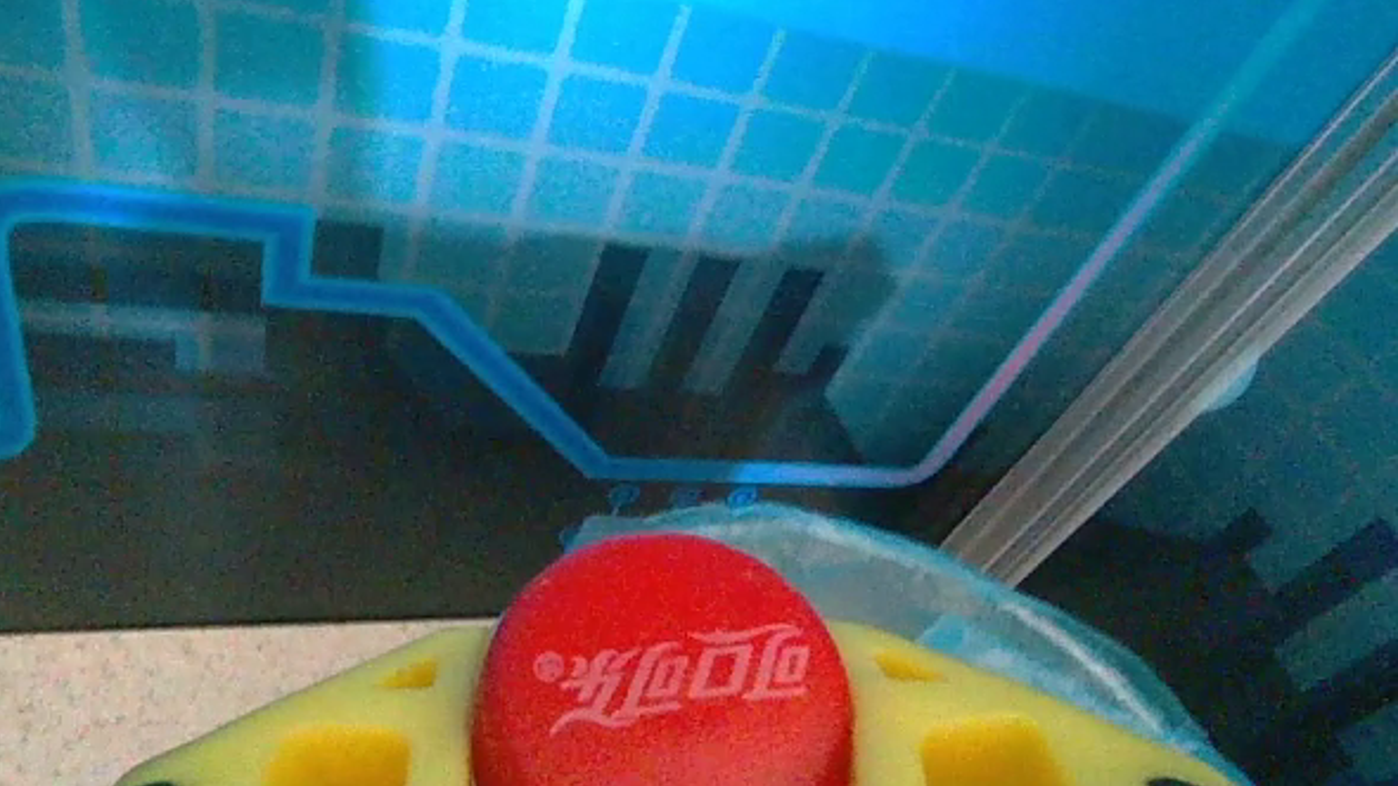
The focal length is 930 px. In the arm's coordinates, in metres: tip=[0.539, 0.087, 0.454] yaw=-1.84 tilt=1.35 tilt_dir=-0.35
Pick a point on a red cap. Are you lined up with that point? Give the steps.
Red cap: pixel (662, 706)
Going straight down, the gripper lands at: (657, 680)
Error right in the image ≈ -0.005 m
Error up in the image ≈ -0.012 m
Image right, in the arm's axes = (cos(yaw), sin(yaw)) = (cos(-1.84), sin(-1.84)) = (-0.266, -0.964)
Image up, in the arm's axes = (-sin(yaw), cos(yaw)) = (0.964, -0.266)
Move = error right × image right + error up × image up = -0.005 × (-0.266, -0.964) + (-0.012) × (0.964, -0.266) = (-0.010, 0.008) m
Target = tip + move = (0.539, 0.087) + (-0.010, 0.008) = (0.529, 0.095) m
Length of the move = √((-0.010)² + 0.008²) = 0.013 m
Lined up (within 0.02 m)? 0.013 < 0.02, so yes
